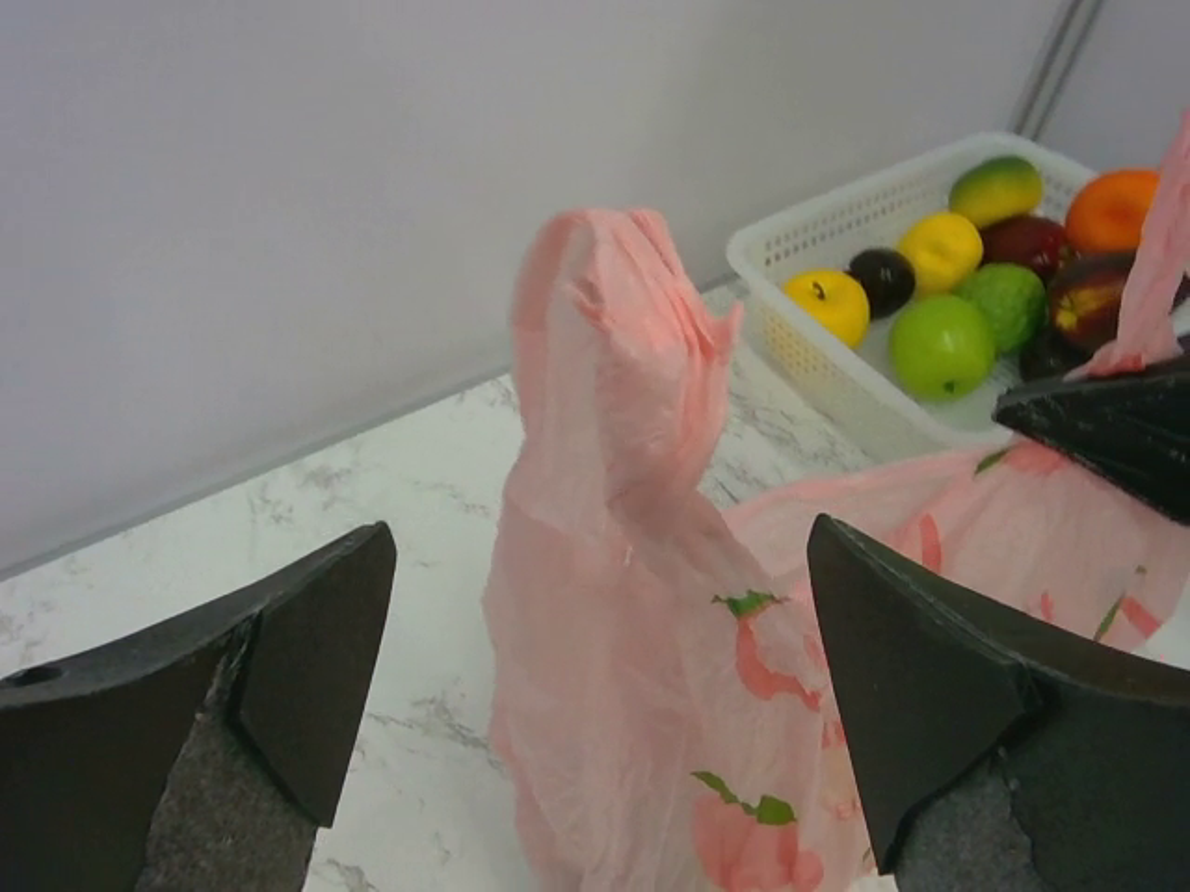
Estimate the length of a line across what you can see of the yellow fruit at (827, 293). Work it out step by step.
Actual size ≈ 6.8 cm
Opposite edges: (803, 273), (867, 326)
Apparent size = √((867 - 803)² + (326 - 273)²) = 83 px
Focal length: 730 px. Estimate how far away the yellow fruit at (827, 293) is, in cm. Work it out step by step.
Depth = focal length × actual size / apparent size = 730 × 6.8 / 83 = 59.8 cm
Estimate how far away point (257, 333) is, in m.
0.51
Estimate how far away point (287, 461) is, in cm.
58.7
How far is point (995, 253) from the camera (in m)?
0.64
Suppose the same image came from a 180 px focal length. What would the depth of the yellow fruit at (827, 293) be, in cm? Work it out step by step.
Depth = focal length × actual size / apparent size = 180 × 6.8 / 83 = 14.7 cm
